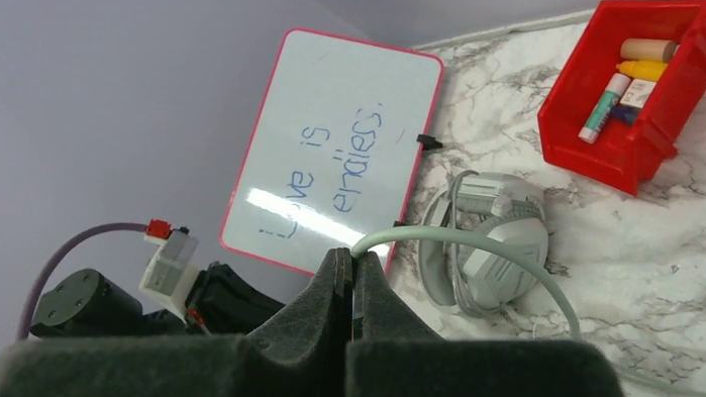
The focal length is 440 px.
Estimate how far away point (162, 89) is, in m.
0.801
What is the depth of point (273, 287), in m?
0.969
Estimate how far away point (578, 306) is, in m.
0.470
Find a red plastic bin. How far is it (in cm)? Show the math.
Pixel: (621, 22)
Endpoints: (575, 48), (690, 113)
Size in pixels = sqrt((690 - 575)^2 + (113 - 48)^2) = 132 px
True size ≈ 13.3 cm
Distance from the camera = focal length * true size / size in pixels = 440 * 13.3 / 132 = 44.3 cm
